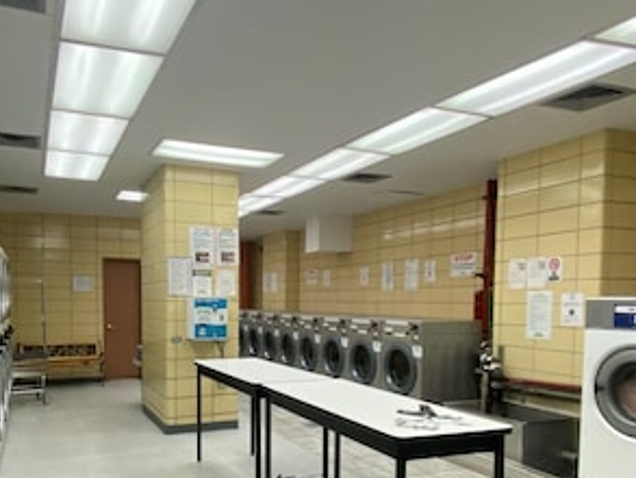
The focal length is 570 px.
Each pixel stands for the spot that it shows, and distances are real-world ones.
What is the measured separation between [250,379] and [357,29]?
220 cm

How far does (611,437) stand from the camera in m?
3.71

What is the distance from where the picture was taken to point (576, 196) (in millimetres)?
5336

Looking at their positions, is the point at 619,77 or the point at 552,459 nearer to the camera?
the point at 619,77

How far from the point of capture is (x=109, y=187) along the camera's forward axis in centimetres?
695

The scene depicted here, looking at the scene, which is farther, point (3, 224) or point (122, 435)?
point (3, 224)

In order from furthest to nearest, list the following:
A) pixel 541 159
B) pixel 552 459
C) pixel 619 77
1. pixel 541 159
2. pixel 552 459
3. pixel 619 77

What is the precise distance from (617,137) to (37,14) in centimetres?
449

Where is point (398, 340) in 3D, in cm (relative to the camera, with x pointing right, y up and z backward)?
(85, -115, -623)

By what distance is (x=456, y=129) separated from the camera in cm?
495

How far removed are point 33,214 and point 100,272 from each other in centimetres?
137

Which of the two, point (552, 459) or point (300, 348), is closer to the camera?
point (552, 459)

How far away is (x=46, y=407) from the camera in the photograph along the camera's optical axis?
6.80 meters

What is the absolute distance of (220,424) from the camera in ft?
18.5

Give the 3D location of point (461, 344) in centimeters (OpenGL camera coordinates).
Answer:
(150, -117, -611)

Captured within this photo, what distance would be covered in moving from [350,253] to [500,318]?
4.03 metres

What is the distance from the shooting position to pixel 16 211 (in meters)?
8.70

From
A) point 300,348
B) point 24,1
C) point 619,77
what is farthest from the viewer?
point 300,348

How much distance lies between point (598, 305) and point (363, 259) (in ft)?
18.2

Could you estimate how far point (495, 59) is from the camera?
3469 mm

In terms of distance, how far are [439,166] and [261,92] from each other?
2.88m

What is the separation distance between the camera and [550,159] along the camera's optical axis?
18.4 feet

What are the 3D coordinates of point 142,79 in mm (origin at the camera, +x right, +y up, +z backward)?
(-1106, 946, -3643)
